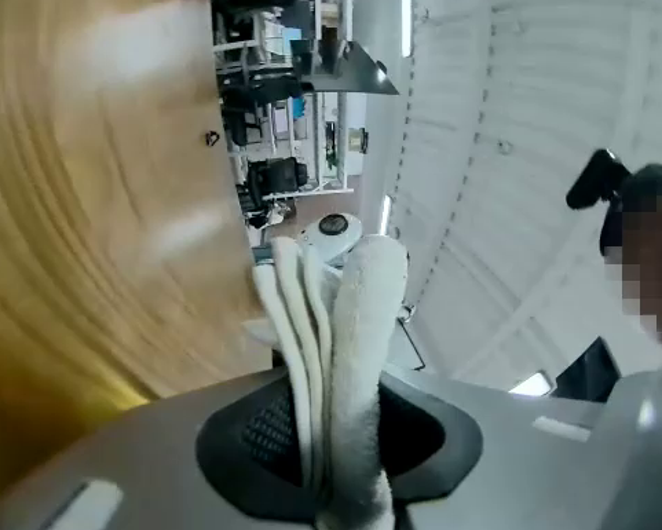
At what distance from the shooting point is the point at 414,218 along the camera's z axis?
3371mm

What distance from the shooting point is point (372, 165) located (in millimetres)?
4032

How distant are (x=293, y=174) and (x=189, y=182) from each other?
2.71 metres

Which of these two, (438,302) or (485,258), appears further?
(438,302)

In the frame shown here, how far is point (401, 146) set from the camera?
332.9cm

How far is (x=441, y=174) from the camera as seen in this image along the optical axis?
2562 millimetres

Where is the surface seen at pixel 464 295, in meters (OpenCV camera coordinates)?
(1.779, 0.407, 2.477)

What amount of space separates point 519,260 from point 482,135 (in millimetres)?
1409

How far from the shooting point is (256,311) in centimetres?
60.3

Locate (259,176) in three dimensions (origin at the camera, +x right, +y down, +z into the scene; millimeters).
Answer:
(-980, -1203, 2649)

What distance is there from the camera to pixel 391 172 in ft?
12.07

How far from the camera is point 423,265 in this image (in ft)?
10.20

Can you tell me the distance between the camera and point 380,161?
3.79m

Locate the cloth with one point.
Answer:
(344,357)

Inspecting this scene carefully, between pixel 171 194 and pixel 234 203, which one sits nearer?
pixel 171 194

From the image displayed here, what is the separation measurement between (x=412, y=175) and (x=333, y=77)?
2.42 m

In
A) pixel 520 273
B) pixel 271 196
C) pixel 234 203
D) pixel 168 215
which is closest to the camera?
pixel 168 215

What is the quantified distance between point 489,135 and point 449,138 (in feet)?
2.10
